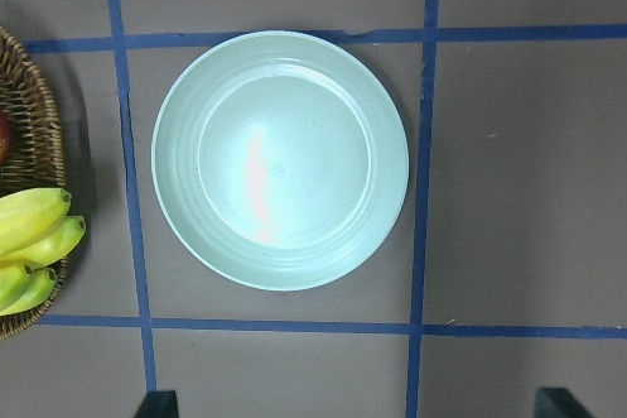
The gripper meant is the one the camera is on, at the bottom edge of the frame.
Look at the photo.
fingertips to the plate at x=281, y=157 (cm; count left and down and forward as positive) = 4, -5, 33
